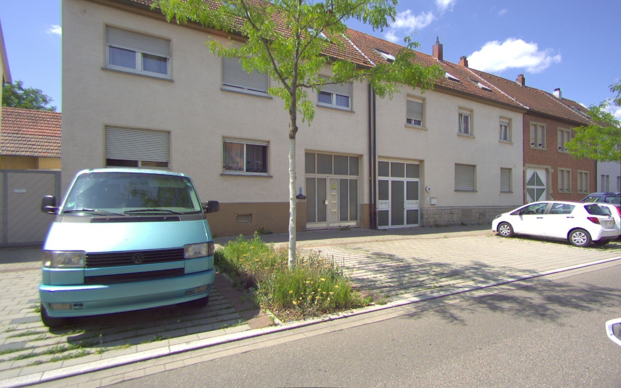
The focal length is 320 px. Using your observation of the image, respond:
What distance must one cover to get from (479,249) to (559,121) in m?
21.5

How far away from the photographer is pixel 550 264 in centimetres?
760

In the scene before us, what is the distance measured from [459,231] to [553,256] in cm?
526

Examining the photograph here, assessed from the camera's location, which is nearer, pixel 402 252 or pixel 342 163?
pixel 402 252

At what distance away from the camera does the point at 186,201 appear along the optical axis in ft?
17.7

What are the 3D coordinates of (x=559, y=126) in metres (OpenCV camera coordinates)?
(18.62, -5.09, 24.10)

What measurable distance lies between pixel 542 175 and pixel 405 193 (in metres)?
13.1

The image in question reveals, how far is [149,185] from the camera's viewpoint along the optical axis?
179 inches

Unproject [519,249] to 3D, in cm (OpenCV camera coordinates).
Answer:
(621, 153, 957)

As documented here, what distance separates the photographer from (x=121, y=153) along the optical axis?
9.63 m

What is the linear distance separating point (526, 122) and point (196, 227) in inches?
967

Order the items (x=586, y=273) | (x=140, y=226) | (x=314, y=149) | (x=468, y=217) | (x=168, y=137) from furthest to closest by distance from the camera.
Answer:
(x=468, y=217) → (x=314, y=149) → (x=168, y=137) → (x=586, y=273) → (x=140, y=226)

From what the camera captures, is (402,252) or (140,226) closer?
(140,226)

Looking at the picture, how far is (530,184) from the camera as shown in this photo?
73.6 feet

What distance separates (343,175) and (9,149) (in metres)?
19.6

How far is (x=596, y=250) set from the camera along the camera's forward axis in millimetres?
9643

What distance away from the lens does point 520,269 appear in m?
7.02

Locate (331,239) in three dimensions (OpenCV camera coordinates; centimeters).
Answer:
(61, 137, 1047)

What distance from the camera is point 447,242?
408 inches

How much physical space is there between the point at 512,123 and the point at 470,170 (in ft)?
17.8

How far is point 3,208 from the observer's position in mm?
8338

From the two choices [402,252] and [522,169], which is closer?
[402,252]

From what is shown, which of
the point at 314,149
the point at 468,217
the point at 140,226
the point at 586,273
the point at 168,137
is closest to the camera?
the point at 140,226
